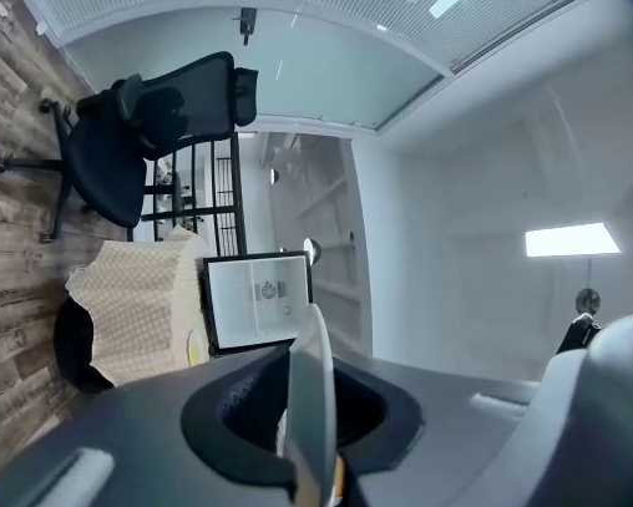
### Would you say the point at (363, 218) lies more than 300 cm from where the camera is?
no

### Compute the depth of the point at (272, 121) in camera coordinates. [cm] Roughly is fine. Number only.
137

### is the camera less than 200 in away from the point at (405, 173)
yes

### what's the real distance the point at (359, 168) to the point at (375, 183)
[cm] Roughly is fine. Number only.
25

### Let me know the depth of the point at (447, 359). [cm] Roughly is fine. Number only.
239

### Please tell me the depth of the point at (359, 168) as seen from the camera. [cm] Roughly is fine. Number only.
187

